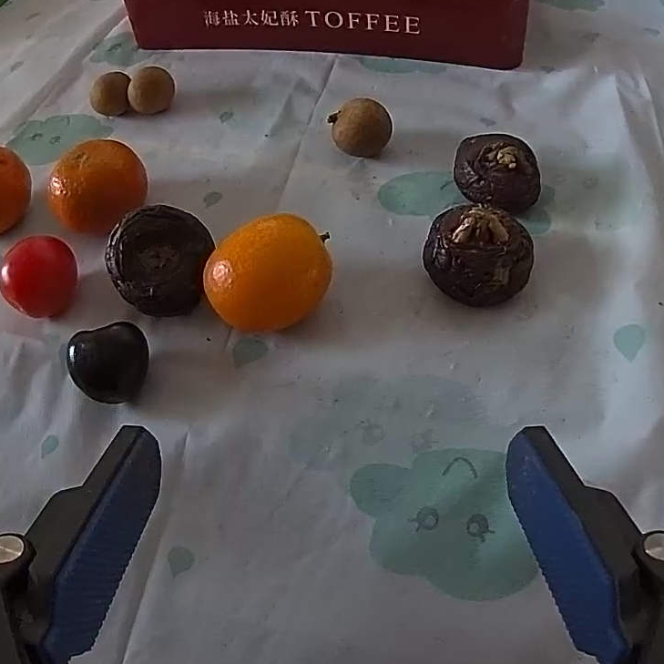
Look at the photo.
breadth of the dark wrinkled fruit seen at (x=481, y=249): 3.7 centimetres
